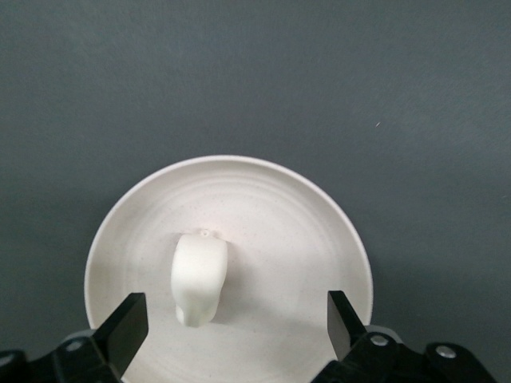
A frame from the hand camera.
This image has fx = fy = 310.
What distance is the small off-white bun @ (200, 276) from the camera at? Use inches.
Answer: 8.1
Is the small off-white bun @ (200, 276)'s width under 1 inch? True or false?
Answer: False
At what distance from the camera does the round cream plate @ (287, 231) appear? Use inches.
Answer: 8.8
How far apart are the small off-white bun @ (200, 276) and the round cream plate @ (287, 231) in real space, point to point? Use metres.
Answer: 0.068
